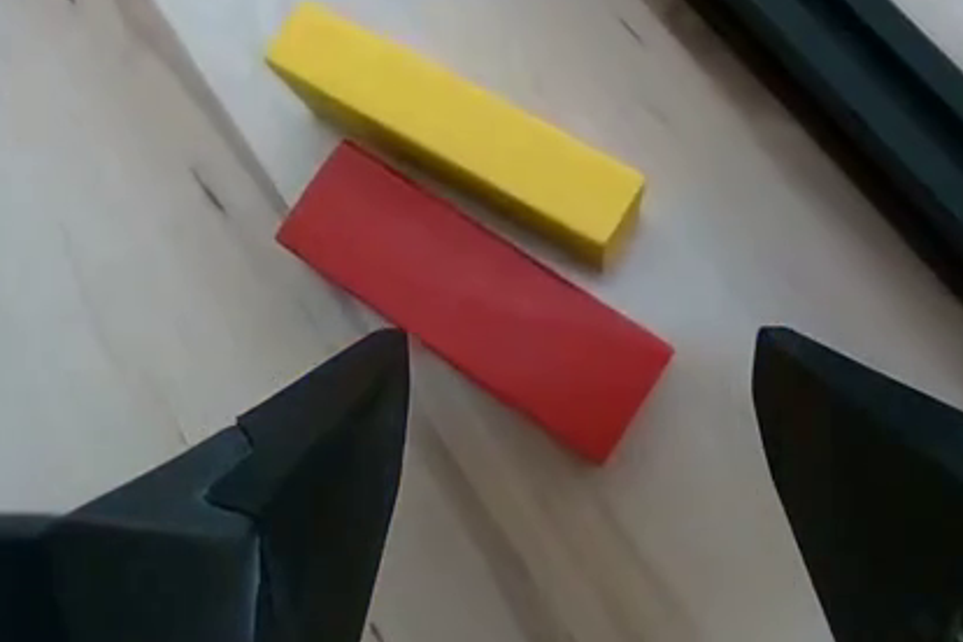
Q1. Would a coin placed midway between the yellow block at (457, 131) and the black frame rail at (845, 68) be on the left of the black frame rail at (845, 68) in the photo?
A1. yes

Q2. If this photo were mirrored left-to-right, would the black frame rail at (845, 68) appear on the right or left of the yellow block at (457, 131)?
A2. left

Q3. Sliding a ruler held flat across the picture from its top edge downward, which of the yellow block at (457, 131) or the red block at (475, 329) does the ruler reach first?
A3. the yellow block

